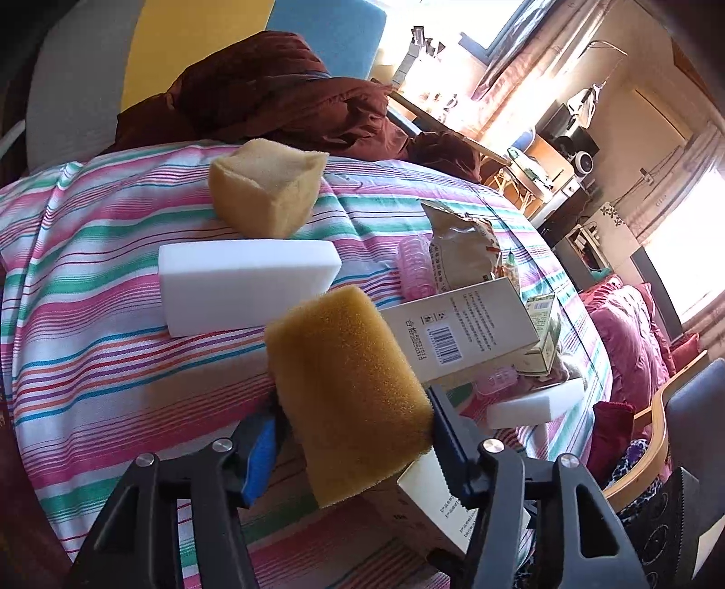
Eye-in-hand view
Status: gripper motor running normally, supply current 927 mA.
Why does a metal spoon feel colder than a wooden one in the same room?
Metal conducts heat away from your hand faster than wood does, so it feels colder even at the same temperature.
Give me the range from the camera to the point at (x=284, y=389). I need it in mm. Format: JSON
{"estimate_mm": 97}
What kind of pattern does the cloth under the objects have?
The cloth has multicoloured stripes, including pink, green and blue ones on a pale background.
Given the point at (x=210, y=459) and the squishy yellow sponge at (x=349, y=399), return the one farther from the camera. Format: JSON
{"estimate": "squishy yellow sponge at (x=349, y=399)"}
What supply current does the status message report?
927 mA
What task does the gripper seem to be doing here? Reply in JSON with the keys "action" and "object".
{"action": "holding", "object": "yellow sponge"}
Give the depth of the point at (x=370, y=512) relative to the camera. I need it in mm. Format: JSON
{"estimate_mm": 134}
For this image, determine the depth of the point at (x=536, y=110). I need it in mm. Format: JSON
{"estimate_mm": 1034}
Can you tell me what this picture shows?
A black two-fingered gripper holds a yellow sponge above a striped cloth scattered with boxes, white blocks and other small items, in a sunlit room.
